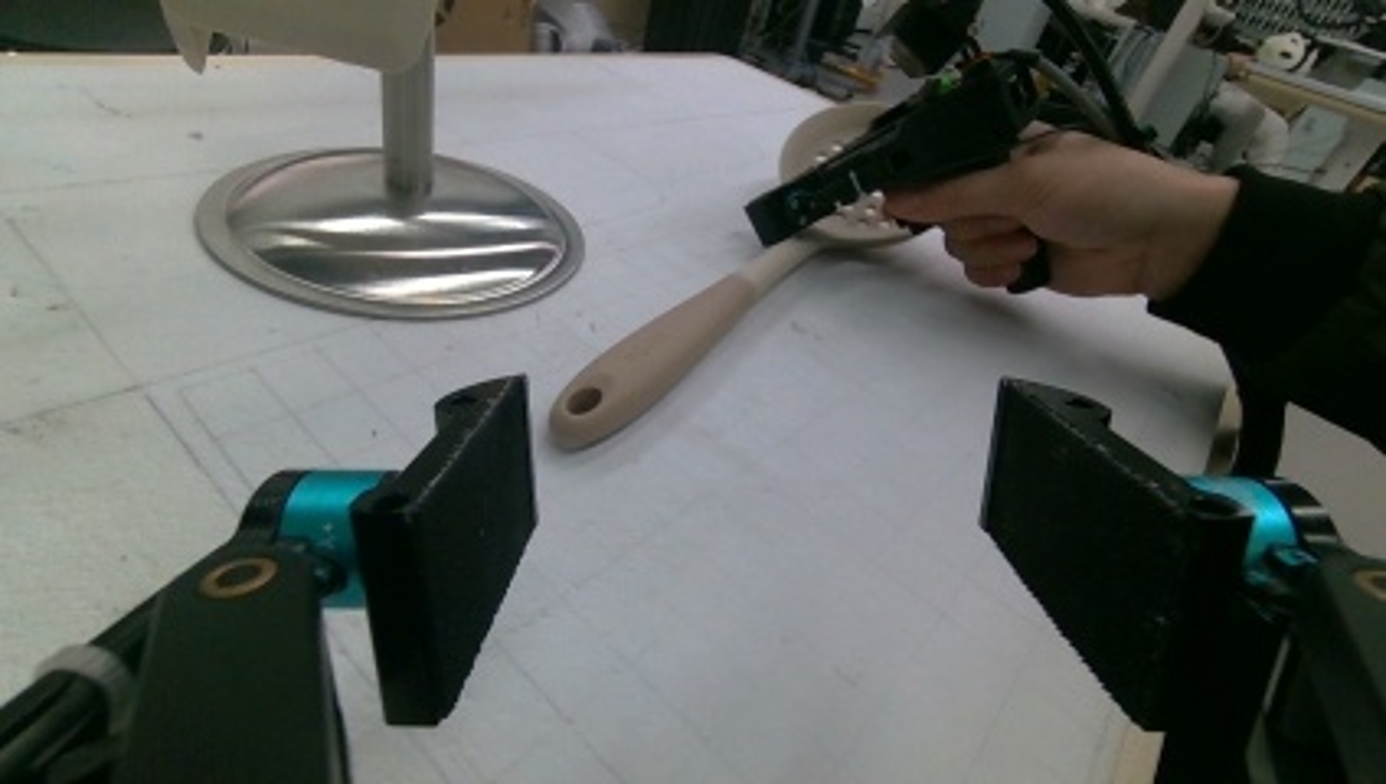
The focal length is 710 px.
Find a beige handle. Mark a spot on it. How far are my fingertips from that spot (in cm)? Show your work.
Where the fingertips would meet: pixel (753, 439), depth ≈ 11.4 cm
Beige handle: pixel (642, 367), depth ≈ 23.3 cm
Forward = object depth - fingertip depth = 23.3 - 11.4 = 11.9 cm
Right of the fingertips ≈ -2.6 cm
Down from the fingertips ≈ -1.6 cm
Total distance = sqrt(forward^2 + right^2 + down^2) = sqrt(11.9^2 + (-2.6)^2 + (-1.6)^2) = 12.3 cm
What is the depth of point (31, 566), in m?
0.150
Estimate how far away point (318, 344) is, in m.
0.227
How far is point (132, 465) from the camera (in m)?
0.175
